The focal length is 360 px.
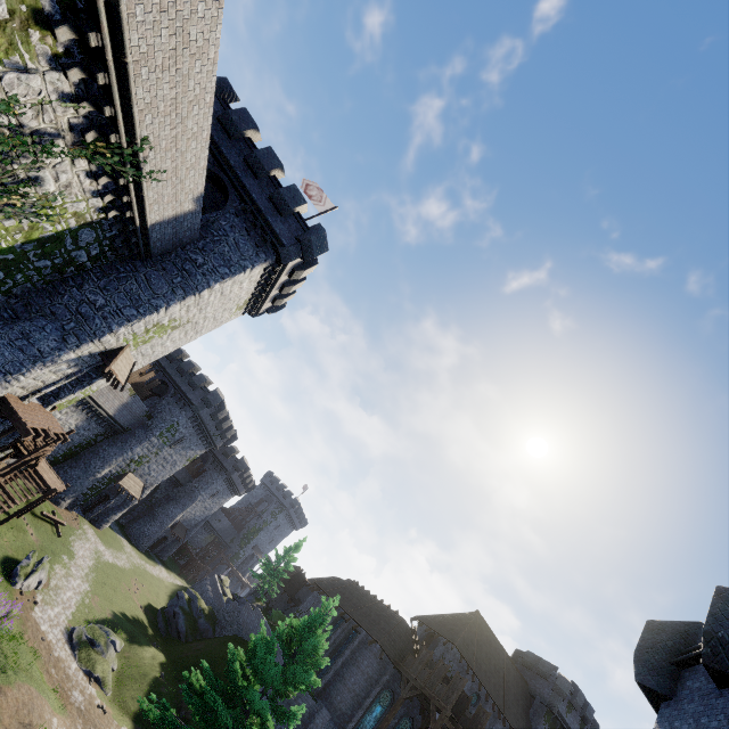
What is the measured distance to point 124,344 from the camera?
19109 mm

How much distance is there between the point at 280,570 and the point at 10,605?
32100 millimetres

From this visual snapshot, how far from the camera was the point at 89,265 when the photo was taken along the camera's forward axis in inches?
650

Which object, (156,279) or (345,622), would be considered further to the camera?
(345,622)

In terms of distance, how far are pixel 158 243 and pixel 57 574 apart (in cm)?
2489

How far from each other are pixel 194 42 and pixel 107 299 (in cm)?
1176

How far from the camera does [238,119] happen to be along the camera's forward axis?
20.8 m

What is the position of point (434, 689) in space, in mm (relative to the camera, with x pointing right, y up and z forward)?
(5093, -23643, 26500)

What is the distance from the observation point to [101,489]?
3725 centimetres

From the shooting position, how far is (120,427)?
35.8 m

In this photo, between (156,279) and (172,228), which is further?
(156,279)

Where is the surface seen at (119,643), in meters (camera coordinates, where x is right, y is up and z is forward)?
(-16.04, -18.19, 23.81)

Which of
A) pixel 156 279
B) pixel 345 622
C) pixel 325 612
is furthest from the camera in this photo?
pixel 345 622

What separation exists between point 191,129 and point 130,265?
8368mm

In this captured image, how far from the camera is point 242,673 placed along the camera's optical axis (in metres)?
15.2

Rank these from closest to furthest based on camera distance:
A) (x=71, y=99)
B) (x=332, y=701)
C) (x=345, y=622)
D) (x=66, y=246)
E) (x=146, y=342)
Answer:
(x=71, y=99), (x=66, y=246), (x=146, y=342), (x=332, y=701), (x=345, y=622)

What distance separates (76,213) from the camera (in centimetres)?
1319

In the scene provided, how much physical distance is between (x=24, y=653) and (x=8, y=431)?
10825mm

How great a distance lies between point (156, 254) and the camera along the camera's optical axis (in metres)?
18.1

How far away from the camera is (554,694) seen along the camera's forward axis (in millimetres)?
41094

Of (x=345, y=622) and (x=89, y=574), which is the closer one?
(x=89, y=574)

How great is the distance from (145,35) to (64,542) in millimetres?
36467

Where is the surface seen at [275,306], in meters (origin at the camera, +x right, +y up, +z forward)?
(-7.53, 4.85, 30.70)
